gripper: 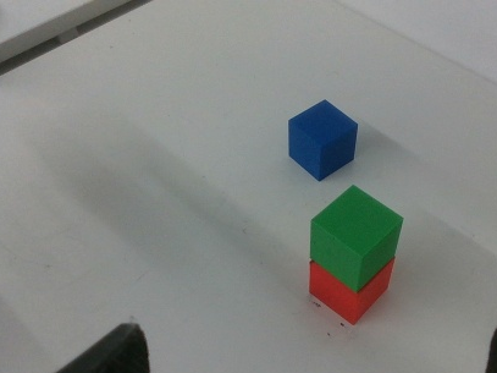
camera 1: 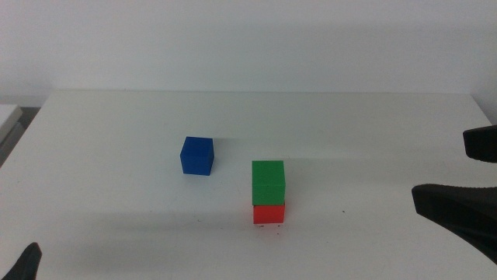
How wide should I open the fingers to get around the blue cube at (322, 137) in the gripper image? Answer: Approx. 70 millimetres.
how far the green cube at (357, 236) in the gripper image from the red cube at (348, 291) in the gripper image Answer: Approx. 61 millimetres.
